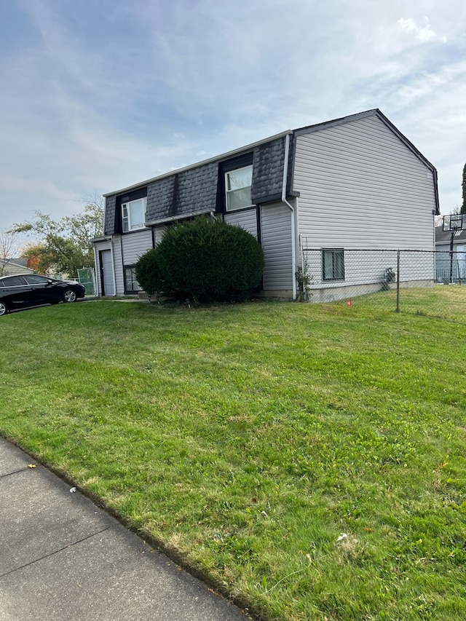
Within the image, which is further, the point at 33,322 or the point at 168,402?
the point at 33,322

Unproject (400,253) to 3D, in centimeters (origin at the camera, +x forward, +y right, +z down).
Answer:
(1547, 651, -220)

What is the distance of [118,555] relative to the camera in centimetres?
227

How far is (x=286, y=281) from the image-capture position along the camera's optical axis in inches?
475

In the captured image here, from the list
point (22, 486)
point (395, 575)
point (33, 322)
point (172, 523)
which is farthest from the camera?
point (33, 322)

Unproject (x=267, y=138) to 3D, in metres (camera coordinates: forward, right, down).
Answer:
(11.87, 1.03, -5.12)

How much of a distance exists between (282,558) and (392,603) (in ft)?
1.79

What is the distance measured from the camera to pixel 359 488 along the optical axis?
2.67 meters

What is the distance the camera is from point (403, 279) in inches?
612

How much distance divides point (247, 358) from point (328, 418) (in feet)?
7.38

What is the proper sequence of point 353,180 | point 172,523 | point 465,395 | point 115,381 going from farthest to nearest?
point 353,180
point 115,381
point 465,395
point 172,523

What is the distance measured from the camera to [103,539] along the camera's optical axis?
7.93 feet

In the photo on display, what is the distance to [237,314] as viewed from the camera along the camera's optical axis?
30.0 ft

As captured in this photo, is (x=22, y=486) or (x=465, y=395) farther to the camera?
(x=465, y=395)

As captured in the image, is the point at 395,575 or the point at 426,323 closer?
the point at 395,575

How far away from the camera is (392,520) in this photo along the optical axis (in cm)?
233

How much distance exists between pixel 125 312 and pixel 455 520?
9785 millimetres

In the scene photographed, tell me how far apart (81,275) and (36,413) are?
1056 inches

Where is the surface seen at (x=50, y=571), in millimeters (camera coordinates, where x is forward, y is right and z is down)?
(2184, -999, 1432)

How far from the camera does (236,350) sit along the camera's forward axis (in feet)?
20.8

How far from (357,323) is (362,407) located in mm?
4162

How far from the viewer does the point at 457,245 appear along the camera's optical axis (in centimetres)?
3080

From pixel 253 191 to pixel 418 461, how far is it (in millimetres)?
10472
